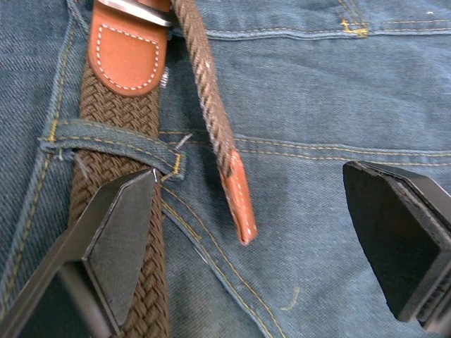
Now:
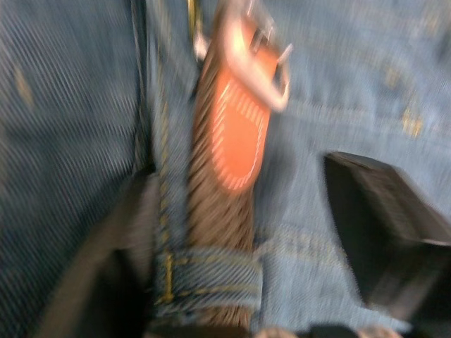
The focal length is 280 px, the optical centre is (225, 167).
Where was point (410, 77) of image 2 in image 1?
out of view
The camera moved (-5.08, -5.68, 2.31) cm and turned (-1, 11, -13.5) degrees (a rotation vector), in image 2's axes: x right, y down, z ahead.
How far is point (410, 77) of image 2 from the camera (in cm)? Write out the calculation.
Match in image 1: out of view, so can't triangulate
Depth ≈ 18.2 cm
